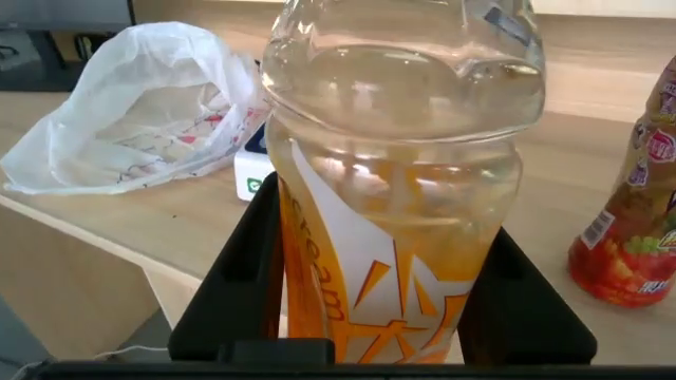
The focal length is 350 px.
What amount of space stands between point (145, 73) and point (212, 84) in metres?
0.110

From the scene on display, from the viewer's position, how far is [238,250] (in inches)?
3.39

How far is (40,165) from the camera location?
1.424ft

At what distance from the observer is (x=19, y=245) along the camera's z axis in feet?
3.036

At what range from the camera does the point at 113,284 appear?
118.4 cm

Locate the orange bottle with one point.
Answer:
[401, 211]

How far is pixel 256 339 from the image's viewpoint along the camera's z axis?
6.2 cm

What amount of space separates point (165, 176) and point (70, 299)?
0.981m

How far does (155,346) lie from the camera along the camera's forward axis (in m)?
1.289

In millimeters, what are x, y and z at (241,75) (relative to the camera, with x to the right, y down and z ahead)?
(-147, -175, 525)

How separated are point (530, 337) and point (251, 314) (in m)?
0.055

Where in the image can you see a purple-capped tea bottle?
(634,232)

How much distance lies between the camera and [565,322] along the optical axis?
0.069 m

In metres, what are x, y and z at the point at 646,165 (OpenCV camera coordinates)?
(0.201, -0.017, 0.225)

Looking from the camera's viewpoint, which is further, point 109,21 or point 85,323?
point 85,323

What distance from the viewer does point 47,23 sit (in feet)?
2.365

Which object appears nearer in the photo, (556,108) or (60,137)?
(60,137)

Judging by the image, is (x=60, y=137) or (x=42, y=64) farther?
(x=42, y=64)

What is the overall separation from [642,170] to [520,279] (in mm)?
221
